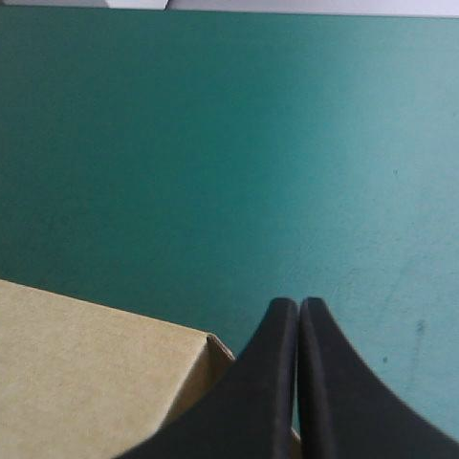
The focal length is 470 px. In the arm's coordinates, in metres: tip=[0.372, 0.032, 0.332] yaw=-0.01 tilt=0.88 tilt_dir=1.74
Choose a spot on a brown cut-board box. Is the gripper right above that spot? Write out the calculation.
Brown cut-board box: at (87, 378)
Spot straight below the gripper: (363, 419)
Gap right in the picture ≈ -0.099 m
Gap up in the picture ≈ 0.001 m
Picture right, in the arm's axes = (cos(yaw), sin(yaw)) = (cos(-0.01), sin(-0.01)) = (1.000, -0.010)
Picture up, in the arm's axes = (-sin(yaw), cos(yaw)) = (0.010, 1.000)
Move = gap right · picture right + gap up · picture up = -0.099 · (1.000, -0.010) + 0.001 · (0.010, 1.000) = (-0.099, 0.002) m
Target = tip + move = (0.372, 0.032) + (-0.099, 0.002) = (0.273, 0.034) m
Length of the move = √((-0.099)² + 0.002²) = 0.099 m
Lined up (within 0.02 m)? 0.099 ≥ 0.02, so no
